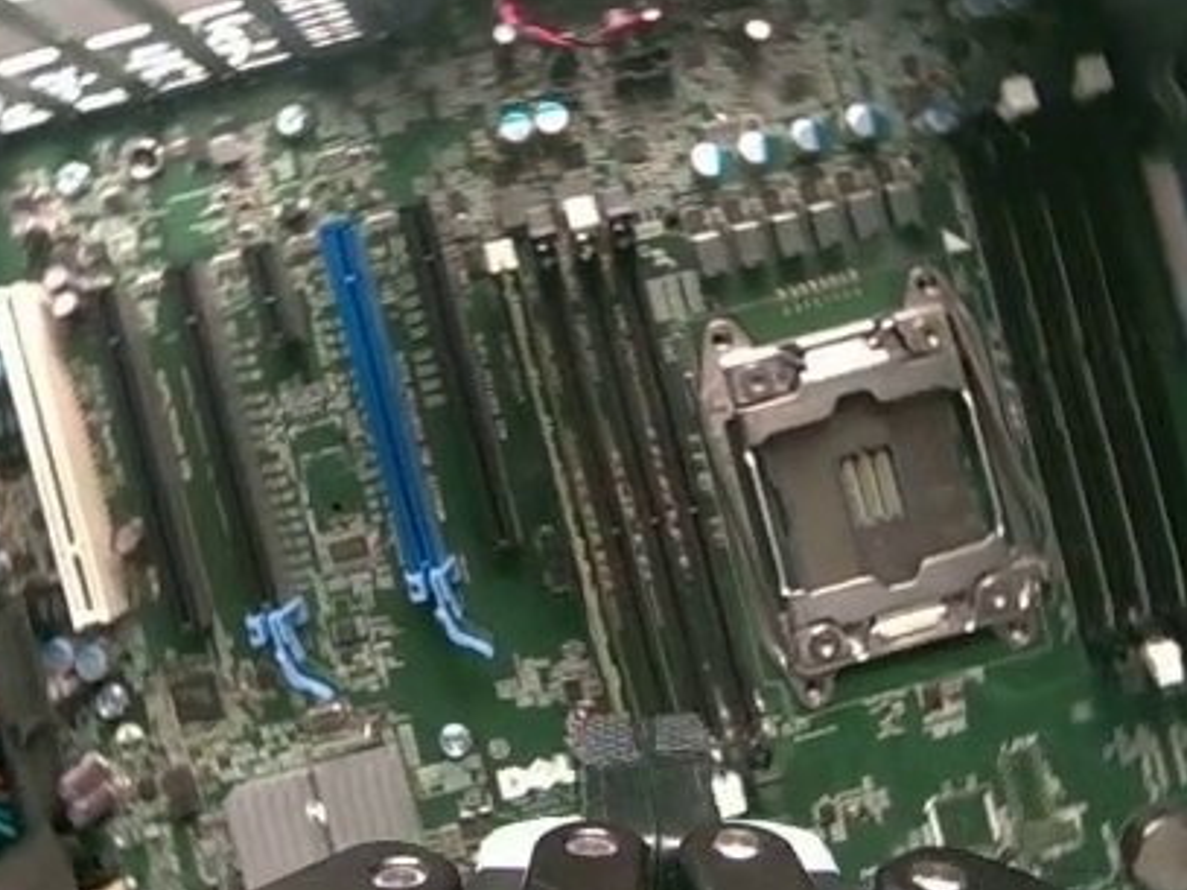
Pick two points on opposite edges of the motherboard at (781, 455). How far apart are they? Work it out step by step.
Physical size ~ 30.8 cm
Opposite edges: (41, 650), (1181, 350)
Size in pixels = sqrt((1181 - 41)**2 + (650 - 350)**2) = 1179 px
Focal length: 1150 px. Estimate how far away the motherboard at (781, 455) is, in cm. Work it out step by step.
Distance = focal length * physical size / size in pixels = 1150 * 30.8 / 1179 = 30.0 cm
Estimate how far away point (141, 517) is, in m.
0.297
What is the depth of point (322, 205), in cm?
30.2
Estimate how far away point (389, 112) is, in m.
0.303
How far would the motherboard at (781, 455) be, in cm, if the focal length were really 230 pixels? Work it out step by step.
Distance = focal length * physical size / size in pixels = 230 * 30.8 / 1179 = 6.0 cm
